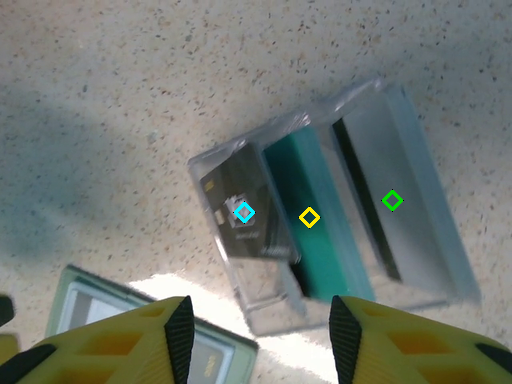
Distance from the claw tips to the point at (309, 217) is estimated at 6.4 cm.
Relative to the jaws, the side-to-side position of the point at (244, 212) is 0.8 cm to the left.
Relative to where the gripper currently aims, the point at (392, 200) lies 5.6 cm to the right and 1.1 cm up.
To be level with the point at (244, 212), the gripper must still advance 7.0 cm.
